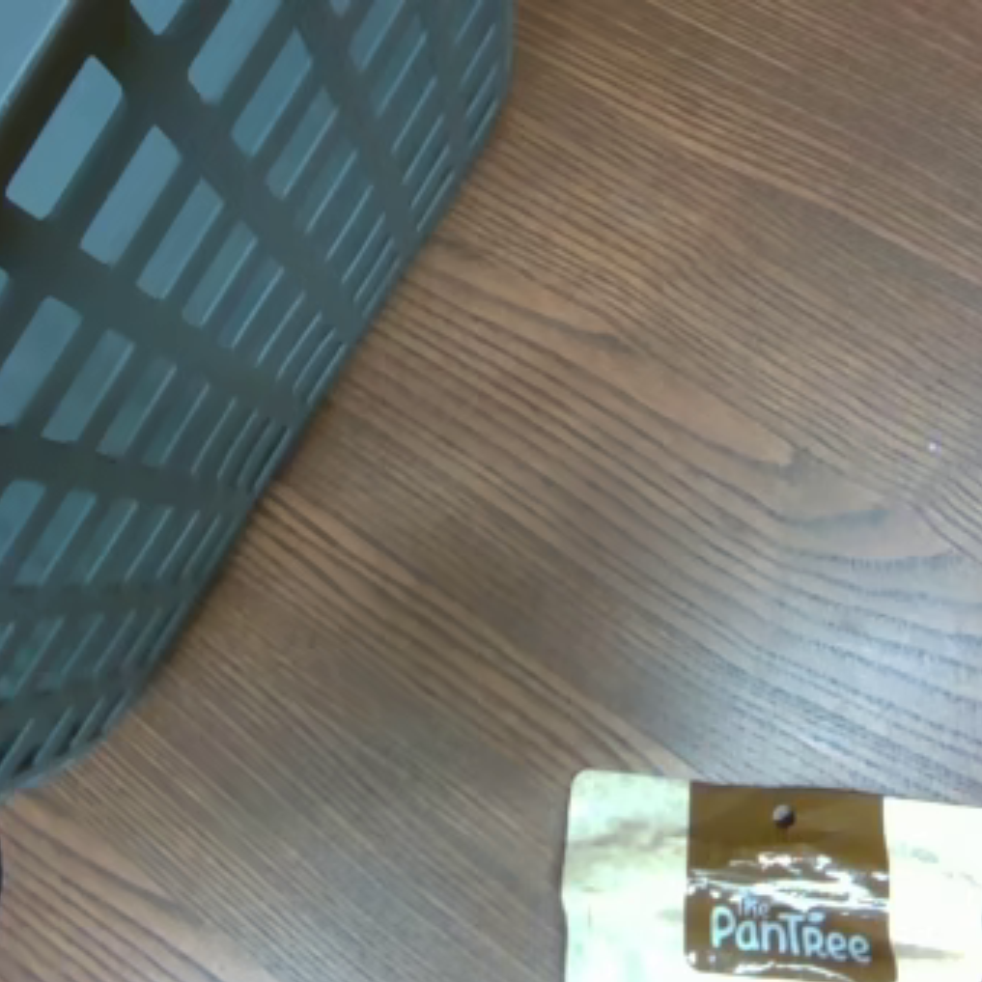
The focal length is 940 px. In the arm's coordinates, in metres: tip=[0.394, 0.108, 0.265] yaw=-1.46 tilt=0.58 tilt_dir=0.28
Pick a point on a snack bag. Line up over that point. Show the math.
Snack bag: pixel (777, 908)
Spot straight below the gripper: (556, 689)
Gap right in the picture ≈ 0.080 m
Gap up in the picture ≈ -0.077 m
Picture right, in the arm's axes = (cos(yaw), sin(yaw)) = (cos(-1.46), sin(-1.46)) = (0.111, -0.994)
Picture up, in the arm's axes = (-sin(yaw), cos(yaw)) = (0.994, 0.111)
Move = gap right · picture right + gap up · picture up = 0.080 · (0.111, -0.994) + (-0.077) · (0.994, 0.111) = (-0.068, -0.088) m
New position = tip + move = (0.394, 0.108) + (-0.068, -0.088) = (0.326, 0.020) m
Distance to move = √((-0.068)² + (-0.088)²) = 0.111 m
Lined up to begin with (within 0.02 m)? 0.111 ≥ 0.02, so no
